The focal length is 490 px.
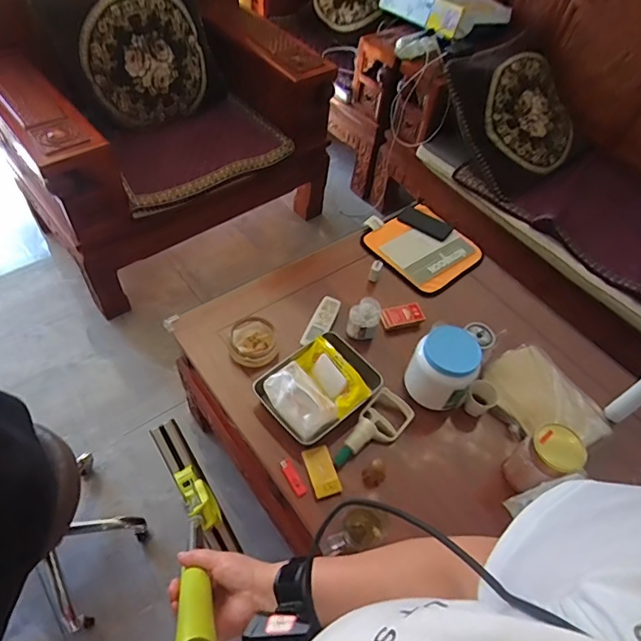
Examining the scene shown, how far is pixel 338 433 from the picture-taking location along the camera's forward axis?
1.056m

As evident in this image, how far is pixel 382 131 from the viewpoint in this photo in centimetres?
213.7

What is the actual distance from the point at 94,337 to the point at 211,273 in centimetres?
59.3

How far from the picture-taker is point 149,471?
59.39 inches

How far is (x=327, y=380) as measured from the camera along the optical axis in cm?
112.9

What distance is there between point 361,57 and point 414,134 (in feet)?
1.377

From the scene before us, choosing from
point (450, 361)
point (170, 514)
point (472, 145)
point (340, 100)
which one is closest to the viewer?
point (450, 361)

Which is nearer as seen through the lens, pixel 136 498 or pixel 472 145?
pixel 136 498

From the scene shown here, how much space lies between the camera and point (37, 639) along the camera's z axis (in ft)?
3.905

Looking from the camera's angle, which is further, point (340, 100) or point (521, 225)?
point (340, 100)

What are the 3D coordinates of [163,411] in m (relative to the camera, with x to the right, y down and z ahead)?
(-0.530, 0.307, 1.642)

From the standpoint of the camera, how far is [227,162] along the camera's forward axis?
1.699 meters

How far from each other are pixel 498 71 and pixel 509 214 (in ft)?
2.036

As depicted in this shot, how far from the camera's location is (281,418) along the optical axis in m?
1.054

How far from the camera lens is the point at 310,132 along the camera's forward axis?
1.869m

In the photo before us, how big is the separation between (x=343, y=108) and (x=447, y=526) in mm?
1867

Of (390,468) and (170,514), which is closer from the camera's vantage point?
(390,468)

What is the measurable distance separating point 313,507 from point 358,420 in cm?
20.4

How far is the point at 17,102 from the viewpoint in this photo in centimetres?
144.1

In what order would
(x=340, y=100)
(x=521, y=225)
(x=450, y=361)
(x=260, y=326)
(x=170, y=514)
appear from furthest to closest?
(x=340, y=100) > (x=521, y=225) > (x=170, y=514) > (x=260, y=326) > (x=450, y=361)

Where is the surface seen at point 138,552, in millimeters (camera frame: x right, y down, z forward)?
(-519, 663, 1386)

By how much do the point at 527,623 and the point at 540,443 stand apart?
821 mm

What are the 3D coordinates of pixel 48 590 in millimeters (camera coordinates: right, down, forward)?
(-697, 693, 1244)
